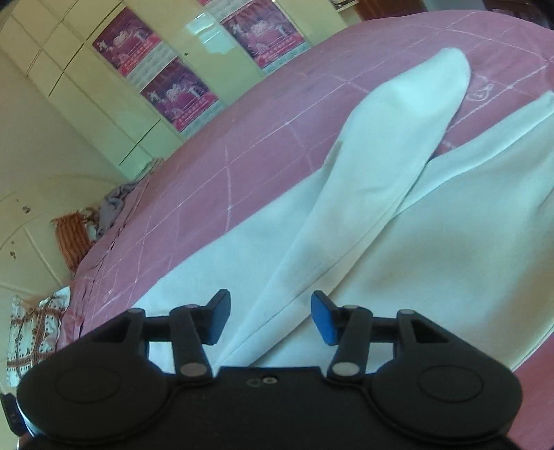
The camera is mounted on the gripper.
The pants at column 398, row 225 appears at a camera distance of 210 mm.
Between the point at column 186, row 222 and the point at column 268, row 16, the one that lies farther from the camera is the point at column 268, row 16.
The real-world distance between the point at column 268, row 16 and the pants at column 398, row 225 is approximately 1829 mm.
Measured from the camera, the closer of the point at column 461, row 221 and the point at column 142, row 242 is the point at column 461, row 221.
